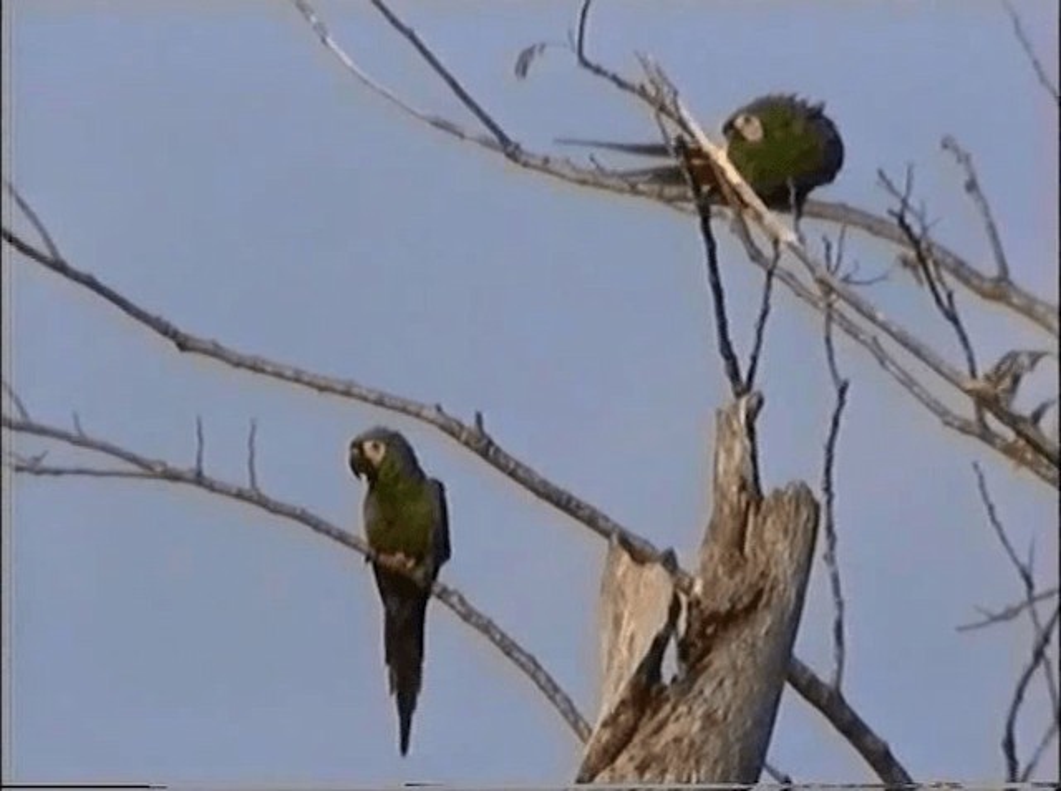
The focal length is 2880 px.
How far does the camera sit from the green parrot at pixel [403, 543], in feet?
12.7 feet
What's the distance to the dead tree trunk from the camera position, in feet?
11.3 feet
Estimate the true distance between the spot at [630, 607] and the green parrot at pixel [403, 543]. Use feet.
1.5 feet
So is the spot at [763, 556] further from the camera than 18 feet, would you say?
no
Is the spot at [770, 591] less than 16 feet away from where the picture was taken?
yes
